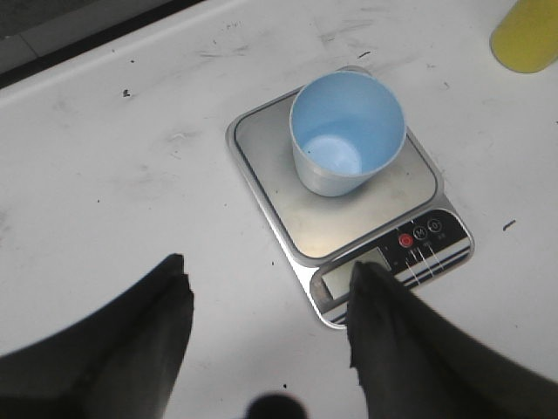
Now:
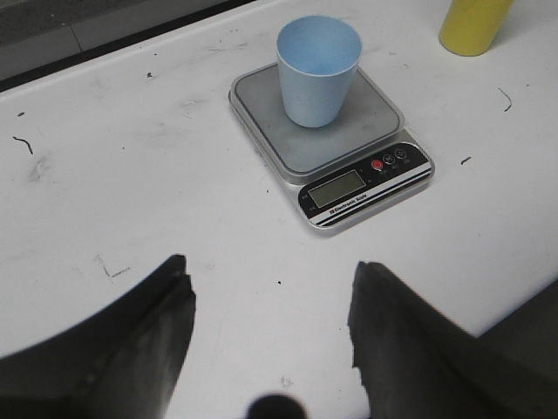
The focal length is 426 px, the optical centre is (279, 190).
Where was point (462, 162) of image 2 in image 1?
[505, 228]
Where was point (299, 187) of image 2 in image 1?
[311, 270]
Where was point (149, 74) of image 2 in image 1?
[126, 92]
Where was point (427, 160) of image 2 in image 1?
[466, 234]
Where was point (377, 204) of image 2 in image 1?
hidden
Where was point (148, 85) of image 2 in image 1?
[125, 109]
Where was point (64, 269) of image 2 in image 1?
hidden
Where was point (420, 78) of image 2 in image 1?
[462, 103]
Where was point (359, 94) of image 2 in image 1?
hidden
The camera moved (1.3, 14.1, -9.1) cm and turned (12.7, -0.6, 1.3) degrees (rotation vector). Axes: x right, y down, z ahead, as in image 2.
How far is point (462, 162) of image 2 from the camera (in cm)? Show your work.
In image 1: (505, 228)
Lens distortion: small
Without the rotation = (505, 228) rotated by (-12.7, 0.6, -1.3) degrees = (523, 322)
Parallax in y = 322 - 162 = 160 px
Pixels from centre = 322 - 190 = 132 px
Depth = (focal length * move down - pixels from centre * move ahead) / parallax = (426 * 14.1 - 132 * (-9.1)) / 160 = (6006.6 - (-1201.2)) / 160 = 7207.8 / 160 = 45.0 cm
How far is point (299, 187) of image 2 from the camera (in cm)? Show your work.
In image 1: (311, 270)
Lens distortion: small
Without the rotation = (311, 270) rotated by (-12.7, 0.6, -1.3) degrees = (321, 373)
Parallax in y = 373 - 187 = 186 px
Pixels from centre = 373 - 190 = 183 px
Depth = (focal length * move down - pixels from centre * move ahead) / parallax = (426 * 14.1 - 183 * (-9.1)) / 186 = (6006.6 - (-1665.3)) / 186 = 7671.9 / 186 = 41.2 cm
